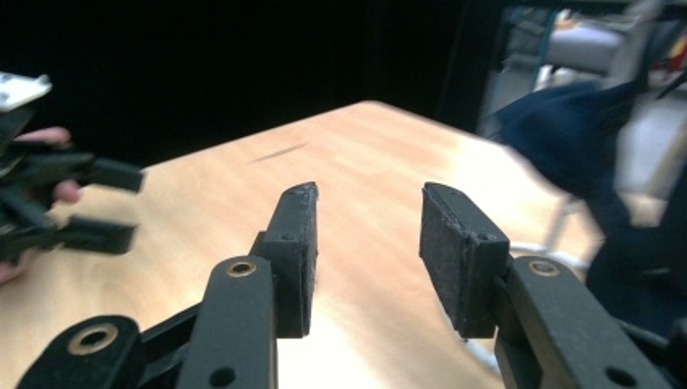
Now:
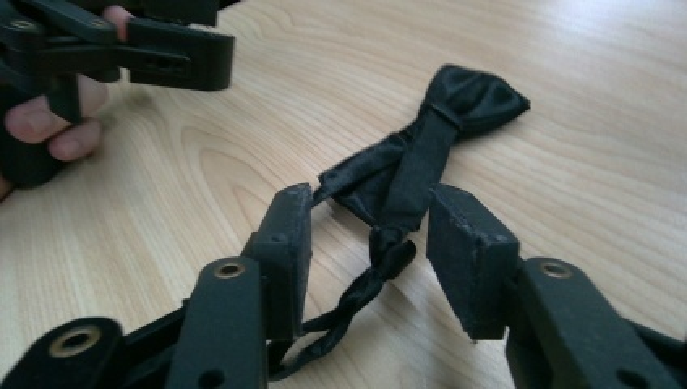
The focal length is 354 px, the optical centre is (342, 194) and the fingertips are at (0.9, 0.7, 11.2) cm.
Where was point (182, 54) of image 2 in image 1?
[100, 236]
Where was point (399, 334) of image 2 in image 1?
out of view
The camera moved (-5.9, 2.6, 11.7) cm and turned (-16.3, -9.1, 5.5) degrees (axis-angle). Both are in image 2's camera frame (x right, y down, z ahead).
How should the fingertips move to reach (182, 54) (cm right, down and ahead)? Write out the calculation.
In image 1: (100, 236)
Lens distortion: small
Corrected for the turn = (100, 236) rotated by (16.3, 9.1, -5.5) degrees = (175, 154)
Parallax in y = 154 - 54 = 100 px
Pixels from centre = 154 - 194 = -40 px
Depth = (focal length × move down - pixels from centre × move ahead) / parallax = (354 × 2.6 - (-40) × 11.7) / 100 = (920.4 - (-468)) / 100 = 1388.4 / 100 = 13.9 cm
Right of the camera ≈ -6.4 cm
Down from the camera ≈ -5.6 cm
Offset = (right, down, depth) - fingertips = (-6.4, -5.6, 13.9) - (0.9, 0.7, 11.2) = (-7.3, -6.3, 2.7) cm
Is that point where the fingertips would close? no
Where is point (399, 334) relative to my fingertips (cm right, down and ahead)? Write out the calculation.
In image 1: out of view, so can't triangulate
Depth ≈ 11.1 cm
Right of the camera = (x - centre x) × depth / focal length = (399 - 342) × 11.1 / 354 = 1.8 cm
Down from the camera = (y - centre y) × depth / focal length = (334 - 194) × 11.1 / 354 = 4.4 cm
Offset = (right, down, depth) - fingertips = (1.8, 4.4, 11.1) - (0.9, 0.7, 11.2) = (0.9, 3.7, -0.1) cm
Is that point where the fingertips would close? no
